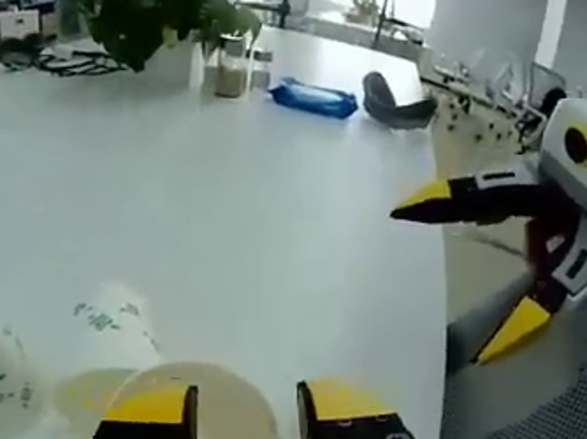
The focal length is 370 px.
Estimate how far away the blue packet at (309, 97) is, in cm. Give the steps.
Physical span ≈ 17.4 cm
Opposite edges: (272, 87), (355, 110)
Apparent span = √((355 − 272)² + (110 − 87)²) = 86 px
Distance = focal length × physical span / apparent span = 370 × 17.4 / 86 = 74.9 cm
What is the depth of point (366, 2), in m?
3.54
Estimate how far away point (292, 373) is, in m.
0.26
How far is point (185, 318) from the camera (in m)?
0.29
